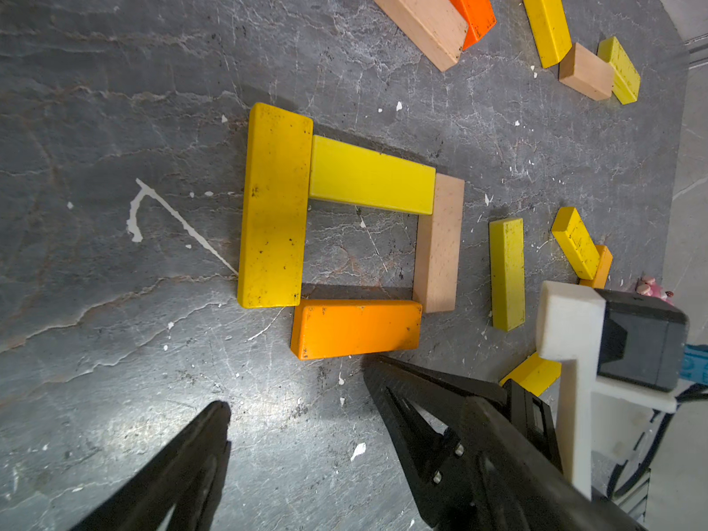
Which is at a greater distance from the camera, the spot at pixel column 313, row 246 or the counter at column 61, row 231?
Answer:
The spot at pixel column 313, row 246, by depth.
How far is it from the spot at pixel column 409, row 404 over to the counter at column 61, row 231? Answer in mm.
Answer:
approx 182 mm
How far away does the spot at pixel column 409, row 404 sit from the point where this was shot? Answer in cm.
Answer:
Around 17.7 cm.
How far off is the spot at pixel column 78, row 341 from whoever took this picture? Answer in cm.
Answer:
Approximately 11.8 cm.
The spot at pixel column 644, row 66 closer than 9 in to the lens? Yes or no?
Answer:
No.
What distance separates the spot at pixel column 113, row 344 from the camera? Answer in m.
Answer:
Maybe 0.125 m.
